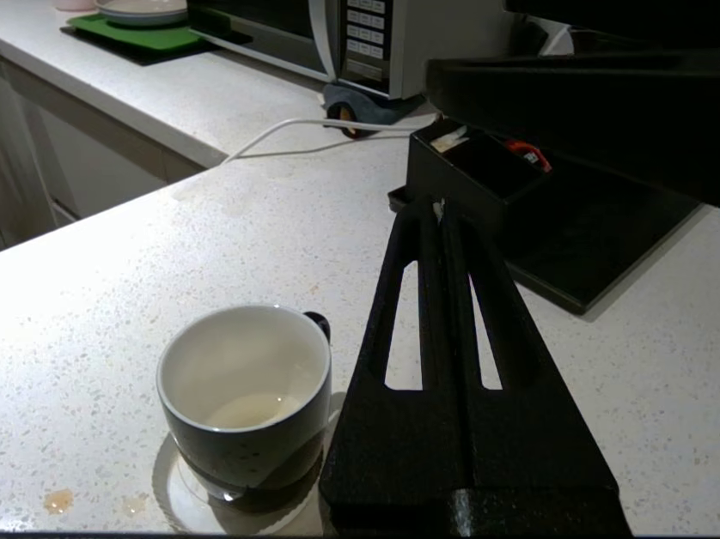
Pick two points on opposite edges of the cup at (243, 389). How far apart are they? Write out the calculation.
Actual size ~ 10.7 cm
Endpoints: (243, 305), (243, 500)
Size in the image = 500 - 305 = 195 px
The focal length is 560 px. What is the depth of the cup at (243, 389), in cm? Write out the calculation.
Distance = focal length * actual size / size in the image = 560 * 10.7 / 195 = 30.7 cm
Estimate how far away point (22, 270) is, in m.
0.493
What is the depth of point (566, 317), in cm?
48.0
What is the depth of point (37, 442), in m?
0.358
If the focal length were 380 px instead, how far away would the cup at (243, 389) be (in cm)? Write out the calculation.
Distance = focal length * actual size / size in the image = 380 * 10.7 / 195 = 20.9 cm
